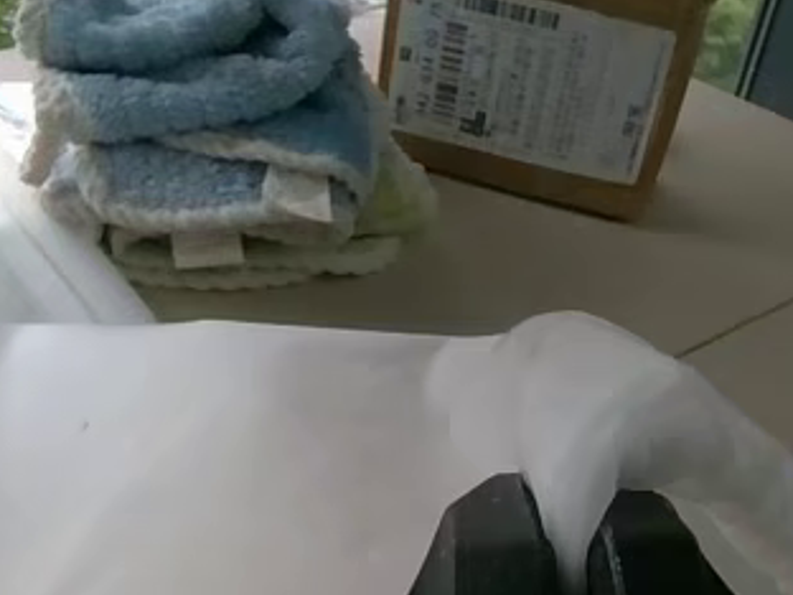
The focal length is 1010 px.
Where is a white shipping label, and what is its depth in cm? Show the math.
Position in the image: (542, 82)
Edges: (395, 46), (653, 110)
Span in the image = sqrt((653 - 395)^2 + (110 - 46)^2) = 266 px
True span ≈ 12.1 cm
Distance = focal length * true span / span in the image = 1010 * 12.1 / 266 = 45.9 cm
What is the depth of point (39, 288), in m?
0.32
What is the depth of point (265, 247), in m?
0.38
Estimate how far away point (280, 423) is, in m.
0.12
